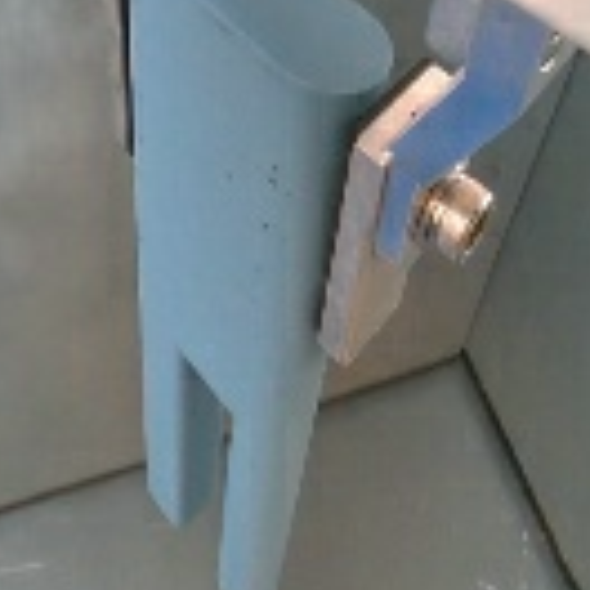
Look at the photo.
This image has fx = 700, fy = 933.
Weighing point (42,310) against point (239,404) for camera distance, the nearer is point (239,404).
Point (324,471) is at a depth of 16.0 in.
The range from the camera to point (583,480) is 15.2 in.
